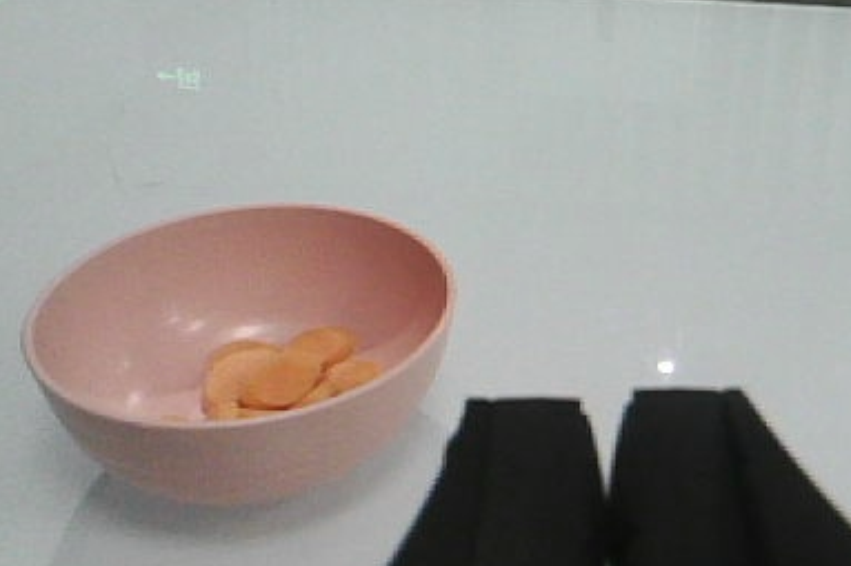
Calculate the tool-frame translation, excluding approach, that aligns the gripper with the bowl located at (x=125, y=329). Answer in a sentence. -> The alignment correction needed for the bowl located at (x=125, y=329) in the gripper's frame is 158 mm left and 107 mm down.
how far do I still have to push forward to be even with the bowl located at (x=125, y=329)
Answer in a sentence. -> Counting only the direction the gripper points, the bowl located at (x=125, y=329) is ahead of the jaw tips by 229 mm.
